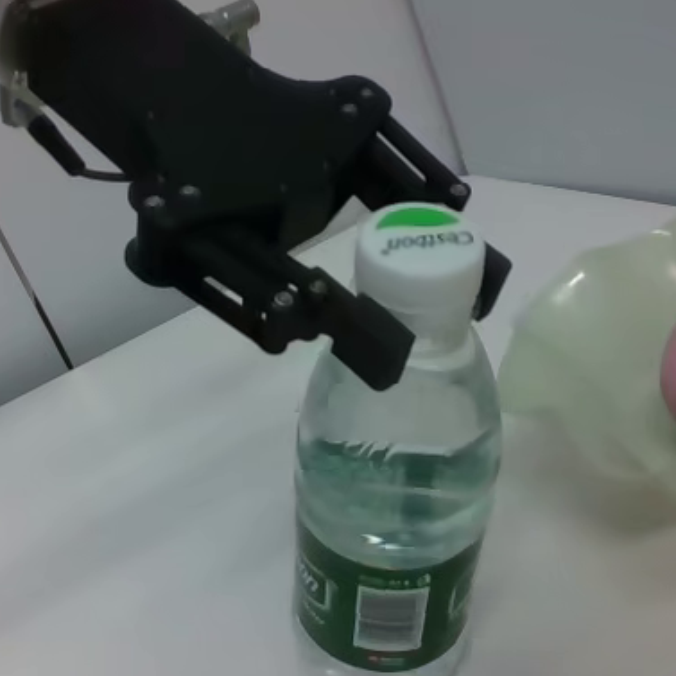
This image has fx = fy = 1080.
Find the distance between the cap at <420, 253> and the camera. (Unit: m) about 0.284 m
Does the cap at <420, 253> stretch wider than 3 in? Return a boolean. false
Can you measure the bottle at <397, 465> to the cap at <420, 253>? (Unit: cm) about 6.3 cm
